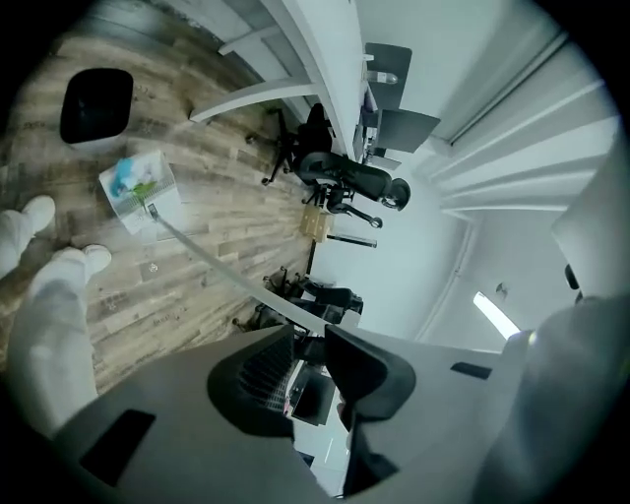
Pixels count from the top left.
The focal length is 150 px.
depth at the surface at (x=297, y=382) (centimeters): 138.6
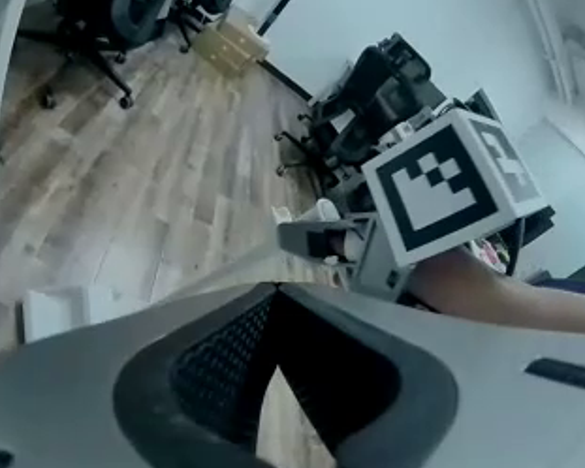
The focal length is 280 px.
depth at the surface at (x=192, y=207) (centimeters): 124.7
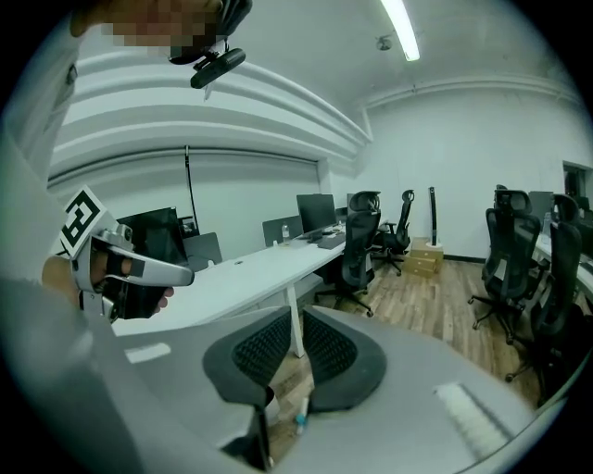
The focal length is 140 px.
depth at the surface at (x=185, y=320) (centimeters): 40.1
